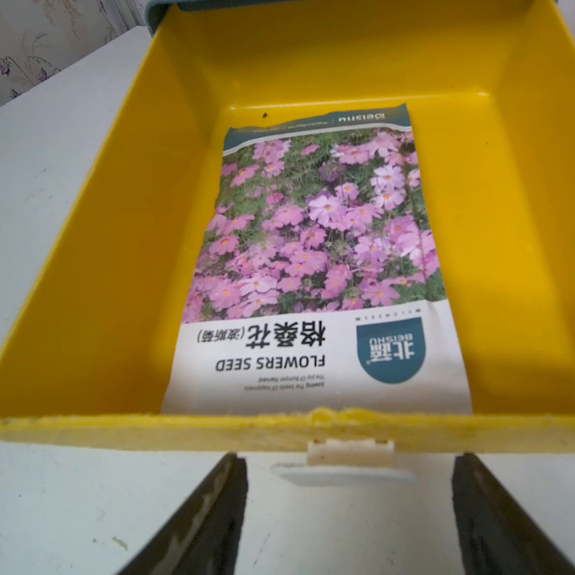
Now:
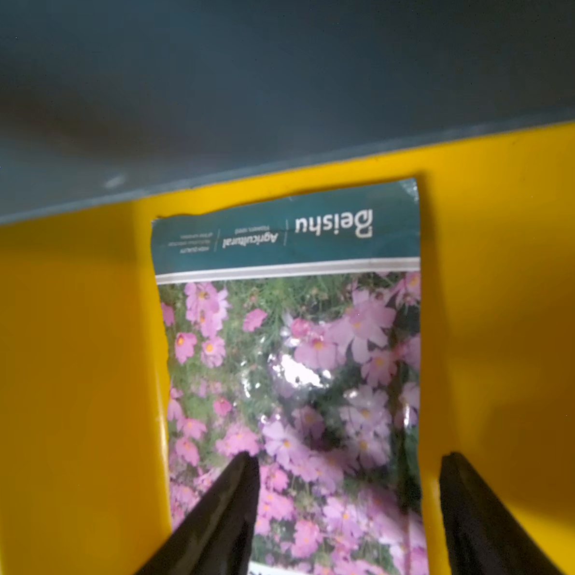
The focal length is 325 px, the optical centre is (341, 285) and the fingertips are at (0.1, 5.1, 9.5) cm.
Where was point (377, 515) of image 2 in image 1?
[398, 238]
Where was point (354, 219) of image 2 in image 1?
[373, 116]
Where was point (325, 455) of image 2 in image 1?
[359, 209]
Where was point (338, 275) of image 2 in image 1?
[367, 128]
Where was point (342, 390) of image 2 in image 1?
[372, 169]
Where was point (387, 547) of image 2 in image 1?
[408, 255]
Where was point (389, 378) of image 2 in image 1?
[401, 163]
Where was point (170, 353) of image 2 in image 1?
[224, 189]
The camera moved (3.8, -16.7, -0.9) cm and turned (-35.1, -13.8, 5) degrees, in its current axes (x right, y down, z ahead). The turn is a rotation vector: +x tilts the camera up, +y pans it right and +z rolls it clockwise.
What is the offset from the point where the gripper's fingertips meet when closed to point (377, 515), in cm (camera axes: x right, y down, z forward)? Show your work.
Match in image 1: (398, 238)
Lens distortion: small
Without the rotation = (398, 238) rotated by (35.1, 13.8, -5) degrees = (509, -55)
Parallax in y = -55 − 515 = -570 px
Pixels from centre = -55 − 285 = -340 px
Depth = (focal length × move down − pixels from centre × move ahead) / parallax = (325 × (-16.7) − (-340) × (-0.9)) / (-570) = (-5427.5 − 306) / (-570) = -5733.5 / (-570) = 10.1 cm
Right of the camera ≈ 1.1 cm
Down from the camera ≈ 6.7 cm
From the fingertips = (right, down, depth) − fingertips = (1.1, 6.7, 10.1) − (0.1, 5.1, 9.5) = (1.0, 1.6, 0.6) cm
Would closing now pinch that exact spot? maybe
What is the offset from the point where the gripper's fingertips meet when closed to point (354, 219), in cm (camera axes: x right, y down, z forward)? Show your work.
Match in image 1: (373, 116)
Lens distortion: small
Without the rotation = (373, 116) rotated by (35.1, 13.8, -5) degrees = (487, -400)
Parallax in y = -400 − 219 = -619 px
Pixels from centre = -400 − 285 = -685 px
Depth = (focal length × move down − pixels from centre × move ahead) / parallax = (325 × (-16.7) − (-685) × (-0.9)) / (-619) = (-5427.5 − 616.5) / (-619) = -6044 / (-619) = 9.8 cm
Right of the camera = (x − centre x) × depth / focal length = (354 − 341) × 9.8 / 325 = 0.4 cm
Down from the camera = (y − centre y) × depth / focal length = (219 − 285) × 9.8 / 325 = -2.0 cm
From the fingertips = (right, down, depth) − fingertips = (0.4, -2.0, 9.8) − (0.1, 5.1, 9.5) = (0.3, -7.1, 0.3) cm
Would closing now pinch that exact spot? no
